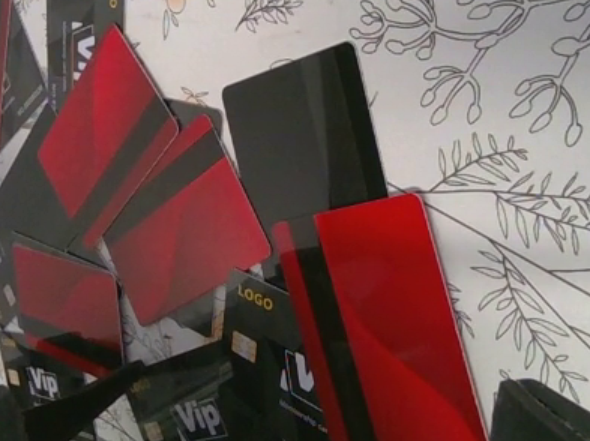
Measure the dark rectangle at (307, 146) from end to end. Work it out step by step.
Real size ≈ 4.5 cm
Endpoints: (285, 65), (324, 209)
Apparent size = sqrt((324 - 285)^2 + (209 - 65)^2) = 149 px
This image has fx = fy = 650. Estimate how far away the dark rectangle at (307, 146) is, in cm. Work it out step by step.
Distance from the camera = focal length * real size / apparent size = 650 * 4.5 / 149 = 19.6 cm
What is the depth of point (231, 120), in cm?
21.4
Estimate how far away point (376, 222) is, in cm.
18.2
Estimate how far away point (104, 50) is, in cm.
25.3
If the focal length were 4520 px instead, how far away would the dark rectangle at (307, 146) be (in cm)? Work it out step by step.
Distance from the camera = focal length * real size / apparent size = 4520 * 4.5 / 149 = 136.5 cm
